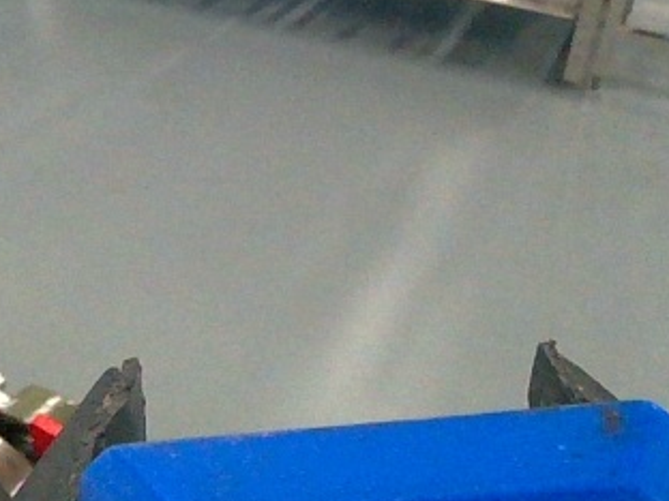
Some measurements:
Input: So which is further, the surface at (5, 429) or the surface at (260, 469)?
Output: surface at (5, 429)
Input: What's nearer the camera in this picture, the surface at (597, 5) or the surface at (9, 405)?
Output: surface at (9, 405)
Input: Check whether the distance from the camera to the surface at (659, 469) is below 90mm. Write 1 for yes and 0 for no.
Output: 1
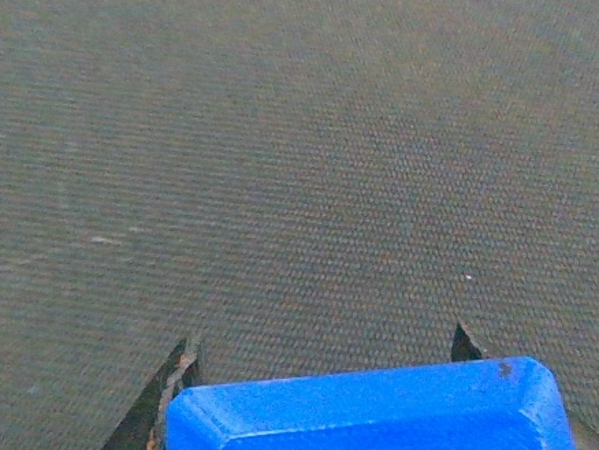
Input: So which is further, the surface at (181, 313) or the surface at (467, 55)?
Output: surface at (467, 55)
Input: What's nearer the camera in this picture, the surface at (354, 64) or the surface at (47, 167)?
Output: surface at (47, 167)
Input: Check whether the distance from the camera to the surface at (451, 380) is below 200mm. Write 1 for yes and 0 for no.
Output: 1
